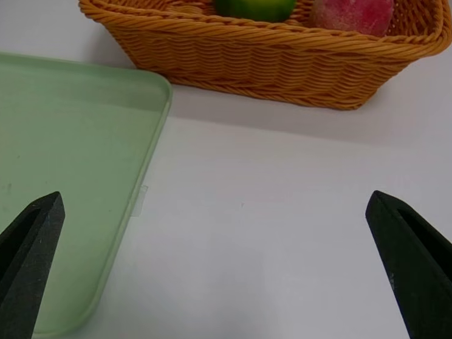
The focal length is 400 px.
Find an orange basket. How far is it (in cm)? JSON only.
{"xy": [299, 64], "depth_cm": 32.0}
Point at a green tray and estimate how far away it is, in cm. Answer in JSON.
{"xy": [56, 119], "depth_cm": 36.3}
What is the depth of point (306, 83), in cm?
34.1
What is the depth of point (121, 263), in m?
0.283
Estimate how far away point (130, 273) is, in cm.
27.9
